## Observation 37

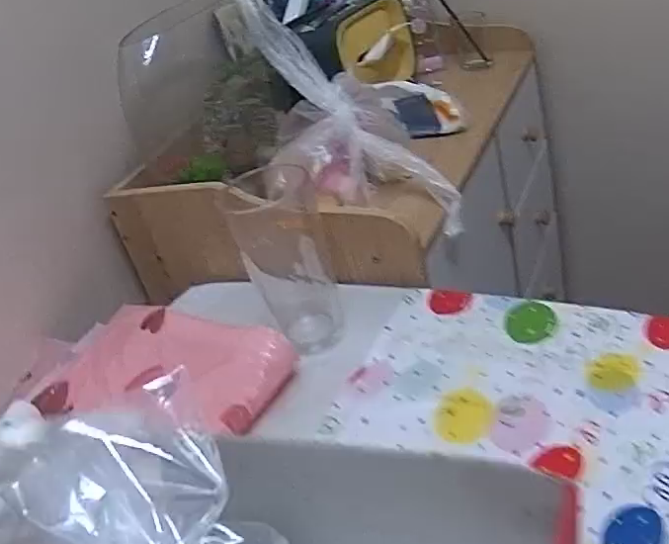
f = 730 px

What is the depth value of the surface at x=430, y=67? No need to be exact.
41 inches
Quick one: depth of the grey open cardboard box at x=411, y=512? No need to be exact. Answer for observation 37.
14 inches
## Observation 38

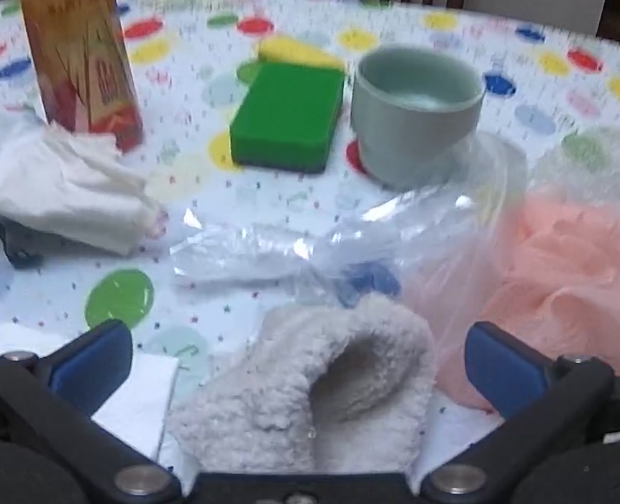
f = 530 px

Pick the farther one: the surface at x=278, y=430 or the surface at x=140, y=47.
the surface at x=140, y=47
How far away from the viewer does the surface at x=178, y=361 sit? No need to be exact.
11 inches
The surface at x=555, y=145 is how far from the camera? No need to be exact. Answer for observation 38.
16 inches
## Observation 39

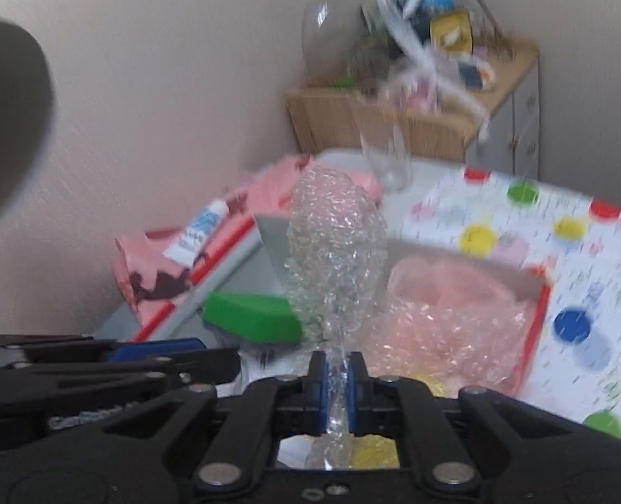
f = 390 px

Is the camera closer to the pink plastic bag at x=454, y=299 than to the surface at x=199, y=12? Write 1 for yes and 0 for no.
1
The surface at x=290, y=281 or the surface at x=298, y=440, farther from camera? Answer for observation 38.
the surface at x=290, y=281
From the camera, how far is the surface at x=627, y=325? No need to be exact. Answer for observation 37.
22 inches
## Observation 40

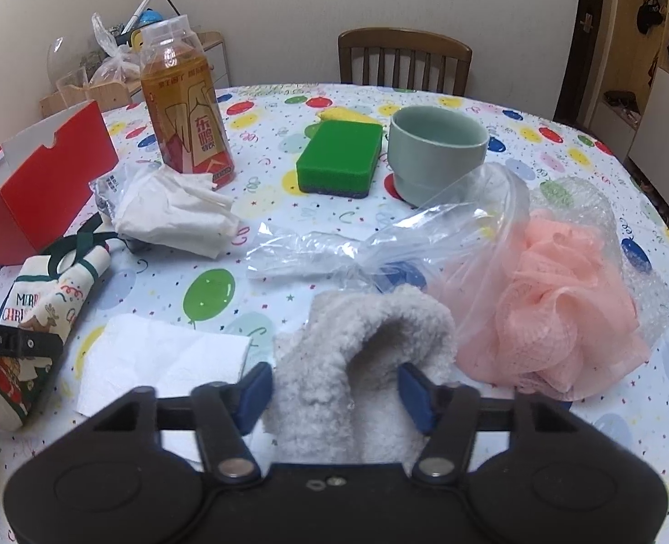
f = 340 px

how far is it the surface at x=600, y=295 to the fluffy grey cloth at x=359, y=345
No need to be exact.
5 inches
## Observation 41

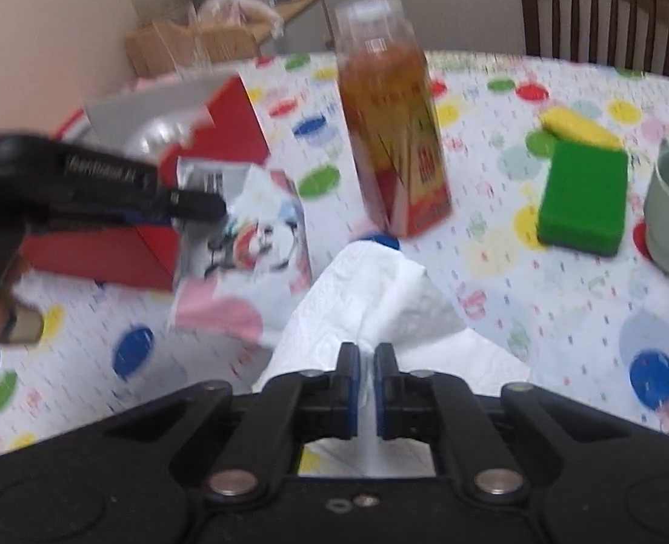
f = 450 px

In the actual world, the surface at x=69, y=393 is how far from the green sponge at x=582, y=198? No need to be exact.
19 inches
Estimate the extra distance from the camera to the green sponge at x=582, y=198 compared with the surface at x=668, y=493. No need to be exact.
11 inches
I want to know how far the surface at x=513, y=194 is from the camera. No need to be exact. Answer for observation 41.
15 inches
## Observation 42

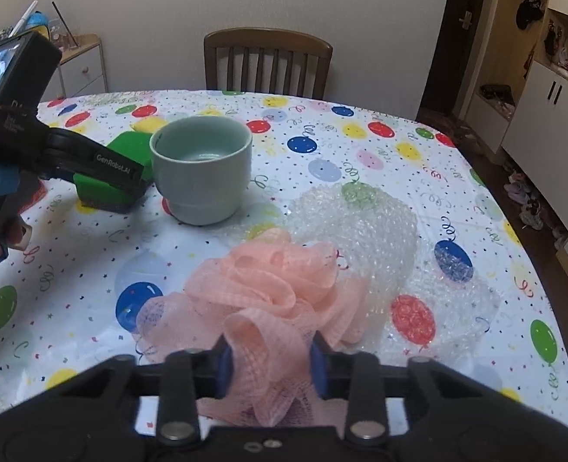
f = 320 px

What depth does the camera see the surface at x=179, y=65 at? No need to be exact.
43 inches
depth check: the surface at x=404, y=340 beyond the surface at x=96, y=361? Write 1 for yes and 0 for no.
1
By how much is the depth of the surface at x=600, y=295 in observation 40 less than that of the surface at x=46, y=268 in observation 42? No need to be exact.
4 inches
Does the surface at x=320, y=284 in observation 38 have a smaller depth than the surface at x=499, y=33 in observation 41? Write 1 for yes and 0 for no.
1
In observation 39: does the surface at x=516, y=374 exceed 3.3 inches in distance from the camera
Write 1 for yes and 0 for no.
1
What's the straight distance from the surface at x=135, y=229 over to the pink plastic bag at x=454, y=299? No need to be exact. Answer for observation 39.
20 inches
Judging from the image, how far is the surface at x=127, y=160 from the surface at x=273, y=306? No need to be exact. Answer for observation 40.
15 inches
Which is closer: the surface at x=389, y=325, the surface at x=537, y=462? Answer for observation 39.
the surface at x=537, y=462
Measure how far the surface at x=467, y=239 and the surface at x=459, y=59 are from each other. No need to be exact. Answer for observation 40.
41 inches
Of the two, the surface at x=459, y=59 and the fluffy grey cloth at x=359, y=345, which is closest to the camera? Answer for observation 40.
the fluffy grey cloth at x=359, y=345
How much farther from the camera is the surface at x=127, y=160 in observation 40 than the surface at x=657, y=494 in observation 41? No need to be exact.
15 inches
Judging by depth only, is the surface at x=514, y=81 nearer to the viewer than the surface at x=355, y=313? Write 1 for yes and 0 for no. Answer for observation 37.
0
